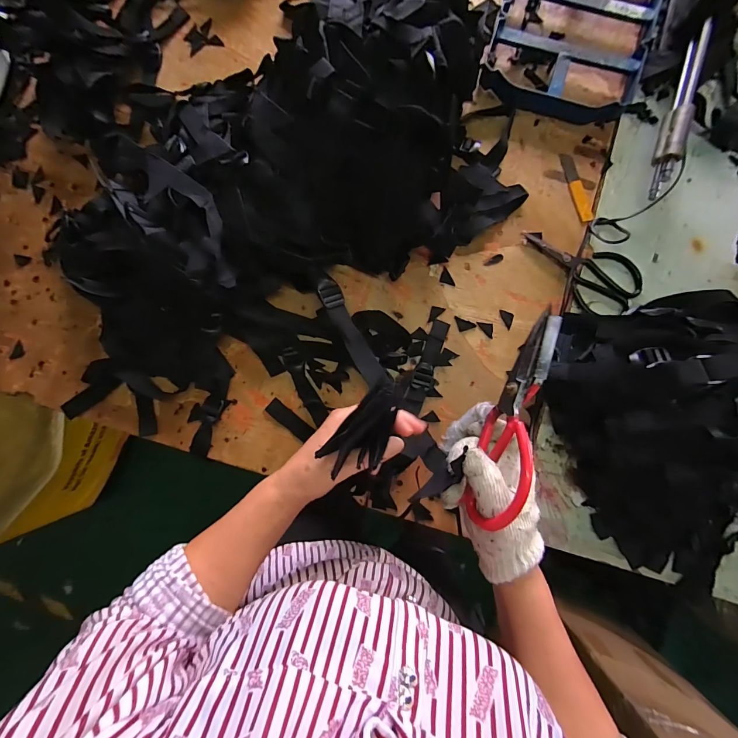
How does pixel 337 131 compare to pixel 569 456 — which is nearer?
pixel 337 131

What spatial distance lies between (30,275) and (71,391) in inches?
7.72

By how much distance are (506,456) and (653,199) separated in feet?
1.461

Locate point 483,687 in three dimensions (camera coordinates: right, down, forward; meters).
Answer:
(0.075, 0.210, 0.230)

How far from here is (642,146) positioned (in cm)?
51.3

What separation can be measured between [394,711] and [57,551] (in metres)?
1.736

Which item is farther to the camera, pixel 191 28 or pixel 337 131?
pixel 191 28

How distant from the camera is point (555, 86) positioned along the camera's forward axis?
505 mm

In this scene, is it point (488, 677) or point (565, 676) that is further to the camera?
point (565, 676)

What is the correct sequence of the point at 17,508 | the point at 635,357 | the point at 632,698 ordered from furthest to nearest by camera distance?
1. the point at 17,508
2. the point at 632,698
3. the point at 635,357

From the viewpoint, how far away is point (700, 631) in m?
1.049

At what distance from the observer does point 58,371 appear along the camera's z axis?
1.779 feet

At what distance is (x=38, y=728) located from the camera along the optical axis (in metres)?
0.176

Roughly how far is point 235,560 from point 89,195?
601mm

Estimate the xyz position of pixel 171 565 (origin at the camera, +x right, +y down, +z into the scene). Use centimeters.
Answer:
(-17.8, 17.6, 31.5)

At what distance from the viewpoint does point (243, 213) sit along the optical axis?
45.9cm

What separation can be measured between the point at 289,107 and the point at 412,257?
9.63 inches

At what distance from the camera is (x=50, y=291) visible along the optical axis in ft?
1.819

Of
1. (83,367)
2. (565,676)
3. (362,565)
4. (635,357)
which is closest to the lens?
(565,676)

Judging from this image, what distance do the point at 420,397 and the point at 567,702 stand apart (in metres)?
0.334

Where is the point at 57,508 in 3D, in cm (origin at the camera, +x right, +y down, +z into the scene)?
(-91.8, 41.3, 103.2)

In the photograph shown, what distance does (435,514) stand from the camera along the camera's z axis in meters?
0.514

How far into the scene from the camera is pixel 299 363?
0.526 metres
